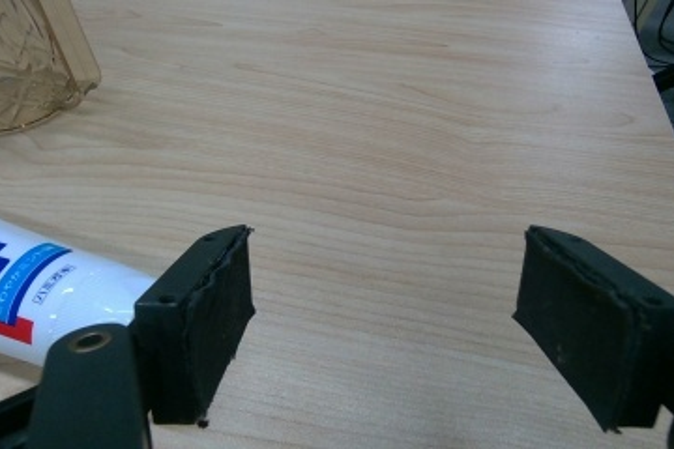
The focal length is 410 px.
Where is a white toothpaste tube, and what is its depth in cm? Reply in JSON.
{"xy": [36, 289], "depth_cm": 13.0}
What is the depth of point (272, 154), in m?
0.22
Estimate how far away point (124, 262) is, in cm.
18.0
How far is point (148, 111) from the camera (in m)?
0.25
